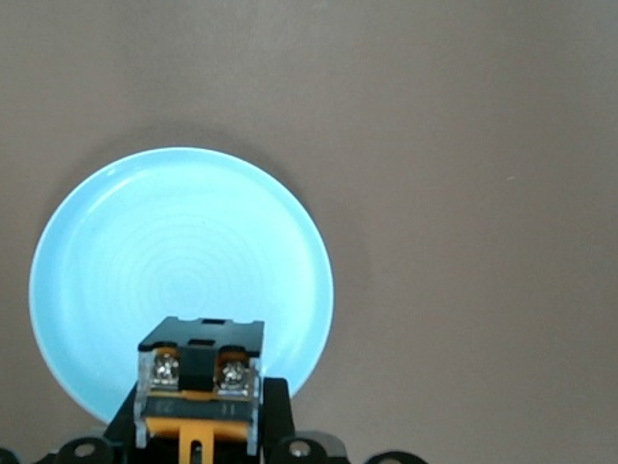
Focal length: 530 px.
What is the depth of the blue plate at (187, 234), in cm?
32.7
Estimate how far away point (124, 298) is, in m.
0.34
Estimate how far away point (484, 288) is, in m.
0.35
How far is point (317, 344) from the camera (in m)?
0.33
